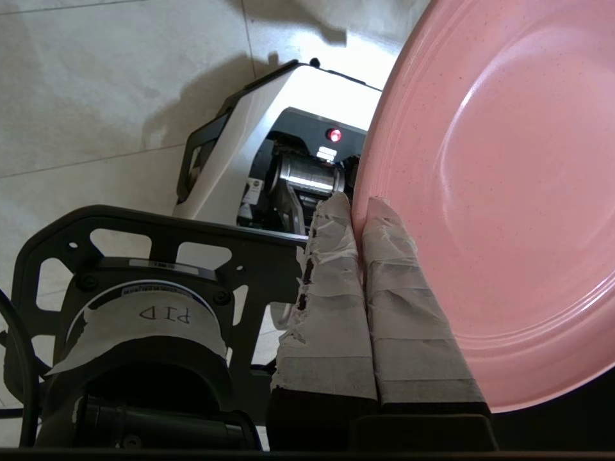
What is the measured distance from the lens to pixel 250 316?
0.28m

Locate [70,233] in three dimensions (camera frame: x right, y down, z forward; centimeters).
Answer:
(-12.9, 0.2, 23.2)

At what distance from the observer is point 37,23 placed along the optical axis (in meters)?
0.89

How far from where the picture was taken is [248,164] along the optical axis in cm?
89.3

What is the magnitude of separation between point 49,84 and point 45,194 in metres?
0.26

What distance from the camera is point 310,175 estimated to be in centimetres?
95.9

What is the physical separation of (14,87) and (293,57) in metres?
0.62

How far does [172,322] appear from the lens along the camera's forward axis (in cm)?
19.3

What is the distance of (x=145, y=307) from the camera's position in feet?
0.66

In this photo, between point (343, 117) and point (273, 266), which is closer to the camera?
point (273, 266)

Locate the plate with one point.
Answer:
(551,193)

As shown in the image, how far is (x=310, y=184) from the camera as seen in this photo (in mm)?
970

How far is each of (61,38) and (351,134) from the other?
2.144ft

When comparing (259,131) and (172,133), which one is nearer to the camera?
(259,131)

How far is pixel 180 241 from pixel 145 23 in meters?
0.87

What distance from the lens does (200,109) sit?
103.0 centimetres

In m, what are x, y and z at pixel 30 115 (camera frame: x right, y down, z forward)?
(-0.620, -0.258, 0.954)

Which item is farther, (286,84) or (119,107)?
(119,107)
